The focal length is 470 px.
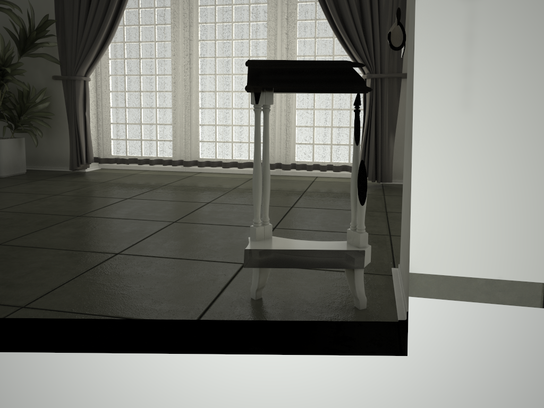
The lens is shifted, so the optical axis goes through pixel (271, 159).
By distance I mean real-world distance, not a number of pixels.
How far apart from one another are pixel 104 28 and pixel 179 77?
2.61 feet

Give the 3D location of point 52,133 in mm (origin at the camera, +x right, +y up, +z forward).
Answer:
(-2276, 276, 4871)

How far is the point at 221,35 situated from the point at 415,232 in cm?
308

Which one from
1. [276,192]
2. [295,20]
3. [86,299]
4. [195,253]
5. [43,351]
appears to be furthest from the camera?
[295,20]

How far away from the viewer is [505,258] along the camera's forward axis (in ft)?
5.90

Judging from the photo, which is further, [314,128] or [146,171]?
[146,171]

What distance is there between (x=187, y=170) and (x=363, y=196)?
11.7 feet

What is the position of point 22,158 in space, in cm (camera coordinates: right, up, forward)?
(-245, 1, 460)

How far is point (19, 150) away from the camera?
4.56 meters

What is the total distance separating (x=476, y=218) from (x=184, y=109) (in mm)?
3183

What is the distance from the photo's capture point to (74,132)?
4.43 m

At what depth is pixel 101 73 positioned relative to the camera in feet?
15.1

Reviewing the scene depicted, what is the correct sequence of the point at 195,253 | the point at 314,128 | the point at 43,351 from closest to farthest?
the point at 43,351 < the point at 195,253 < the point at 314,128

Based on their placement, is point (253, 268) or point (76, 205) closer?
point (253, 268)

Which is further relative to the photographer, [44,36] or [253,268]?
[44,36]

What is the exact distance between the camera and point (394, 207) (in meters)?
3.16

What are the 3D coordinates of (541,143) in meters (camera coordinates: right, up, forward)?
(1.00, 0.06, 1.73)

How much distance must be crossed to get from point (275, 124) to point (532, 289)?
280 cm

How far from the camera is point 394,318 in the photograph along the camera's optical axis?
1461mm

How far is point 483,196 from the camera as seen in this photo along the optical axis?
179 centimetres

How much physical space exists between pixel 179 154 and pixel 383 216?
2.35 m

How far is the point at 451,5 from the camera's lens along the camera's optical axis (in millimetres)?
1749

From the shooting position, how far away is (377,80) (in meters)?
3.88
